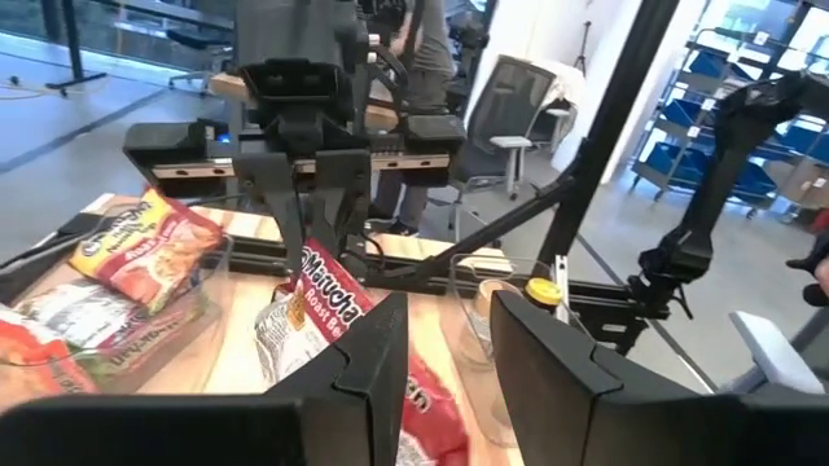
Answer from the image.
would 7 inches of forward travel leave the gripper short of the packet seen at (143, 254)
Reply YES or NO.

YES

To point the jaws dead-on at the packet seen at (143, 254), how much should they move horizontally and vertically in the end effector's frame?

Left: 11.6 inches, then down: 4.3 inches

